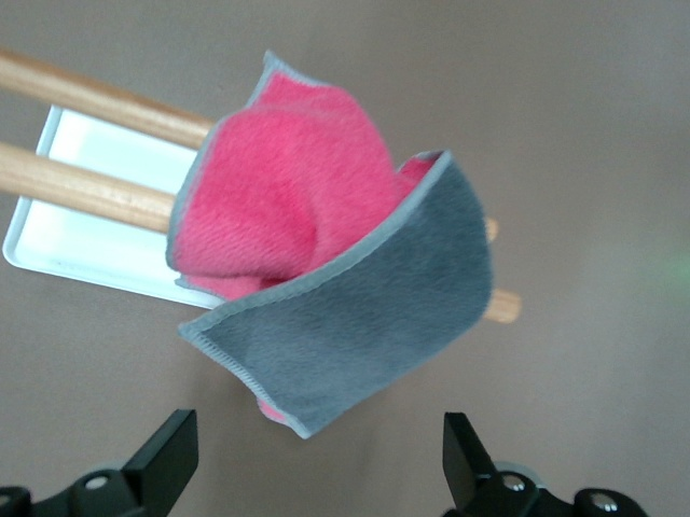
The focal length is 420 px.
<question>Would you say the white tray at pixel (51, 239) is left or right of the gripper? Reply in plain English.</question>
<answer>Relative to my fingers, the white tray at pixel (51, 239) is on my left.</answer>
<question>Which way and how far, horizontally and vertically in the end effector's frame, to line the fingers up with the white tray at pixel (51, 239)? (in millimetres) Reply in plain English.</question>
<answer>To center the white tray at pixel (51, 239) on the tool axis, the gripper moves 163 mm left and 69 mm up.</answer>
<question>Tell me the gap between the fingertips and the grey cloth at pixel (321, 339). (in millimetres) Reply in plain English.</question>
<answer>From the end effector fingertips to the grey cloth at pixel (321, 339) it is 32 mm.</answer>
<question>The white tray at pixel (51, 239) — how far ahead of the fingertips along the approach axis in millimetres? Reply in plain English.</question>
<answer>In the pointing direction, the distance still to close between the jaws and the white tray at pixel (51, 239) is 83 mm.</answer>
